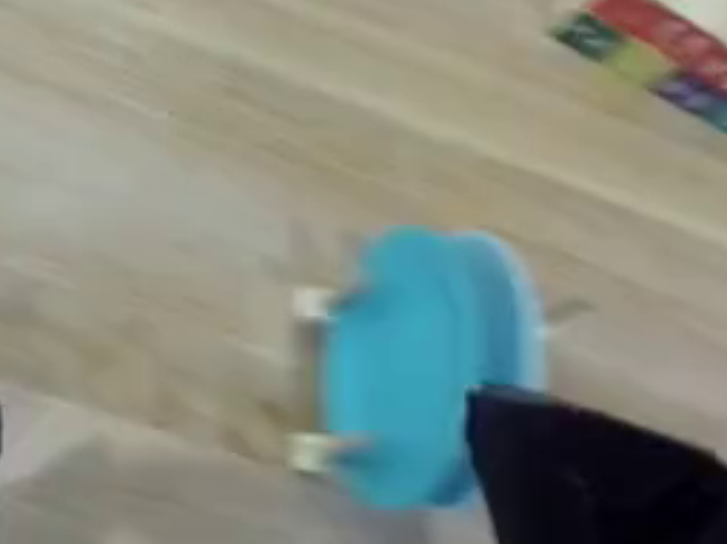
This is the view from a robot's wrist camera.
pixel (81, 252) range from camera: 460mm
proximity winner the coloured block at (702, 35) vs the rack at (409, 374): The rack
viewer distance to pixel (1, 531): 420mm
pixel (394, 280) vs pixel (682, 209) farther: Pixel (682, 209)
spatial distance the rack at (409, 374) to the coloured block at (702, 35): 237mm
